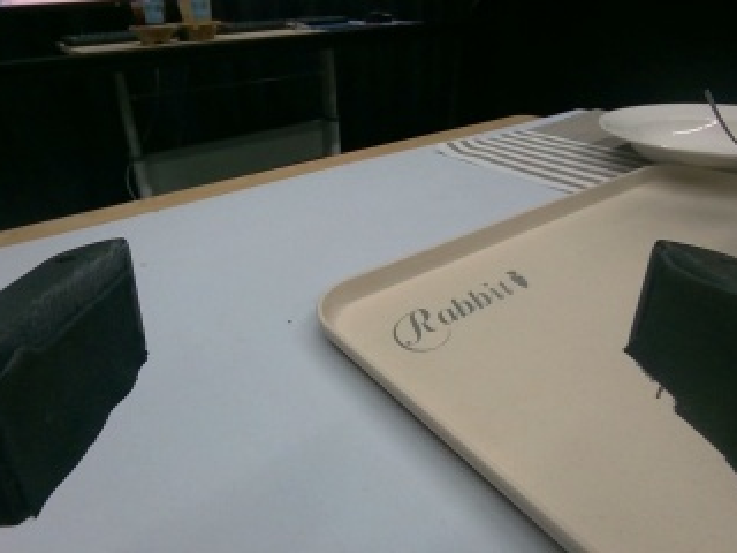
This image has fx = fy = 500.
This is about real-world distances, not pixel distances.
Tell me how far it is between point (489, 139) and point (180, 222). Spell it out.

Three hundred seventy-five millimetres

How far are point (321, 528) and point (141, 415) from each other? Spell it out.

One hundred millimetres

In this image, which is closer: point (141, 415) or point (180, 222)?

Point (141, 415)

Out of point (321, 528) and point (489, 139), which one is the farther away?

Point (489, 139)

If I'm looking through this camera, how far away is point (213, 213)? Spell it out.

Four hundred twenty-six millimetres

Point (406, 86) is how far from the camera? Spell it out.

One thousand eight hundred twenty-two millimetres

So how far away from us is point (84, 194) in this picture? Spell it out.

One thousand five hundred sixty millimetres

